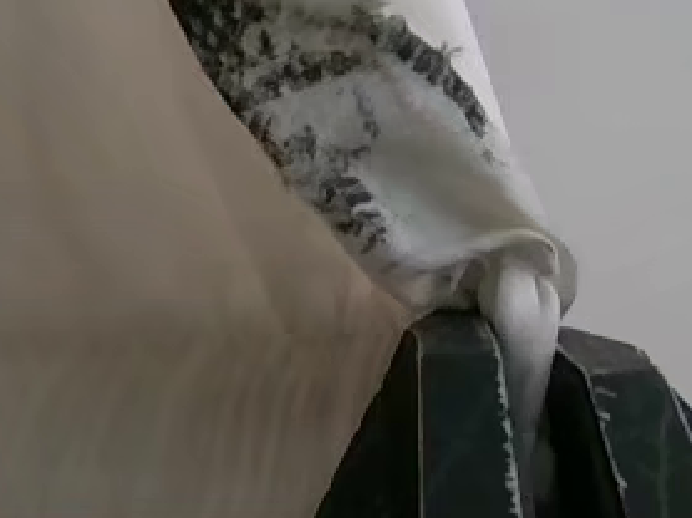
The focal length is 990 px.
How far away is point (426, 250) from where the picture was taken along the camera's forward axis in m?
0.080

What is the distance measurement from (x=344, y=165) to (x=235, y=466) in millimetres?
39

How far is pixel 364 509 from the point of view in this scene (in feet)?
0.219

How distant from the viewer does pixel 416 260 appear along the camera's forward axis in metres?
0.080

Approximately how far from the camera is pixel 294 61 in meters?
0.077

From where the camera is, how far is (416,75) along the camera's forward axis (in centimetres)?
8.0

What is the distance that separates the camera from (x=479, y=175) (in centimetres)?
8.2

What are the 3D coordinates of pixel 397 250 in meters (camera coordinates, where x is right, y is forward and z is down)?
(0.004, 0.080, -0.001)

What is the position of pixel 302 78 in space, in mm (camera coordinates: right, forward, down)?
(-3, 78, -14)

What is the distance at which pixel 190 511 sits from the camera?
0.104m

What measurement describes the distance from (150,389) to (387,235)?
0.045m

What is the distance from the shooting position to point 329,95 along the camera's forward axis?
0.256 ft

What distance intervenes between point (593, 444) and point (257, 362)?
1.84 inches

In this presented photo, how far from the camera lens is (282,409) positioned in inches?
4.02

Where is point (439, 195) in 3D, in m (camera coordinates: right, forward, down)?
(0.008, 0.081, -0.005)

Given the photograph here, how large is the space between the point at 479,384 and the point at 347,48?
2.8cm
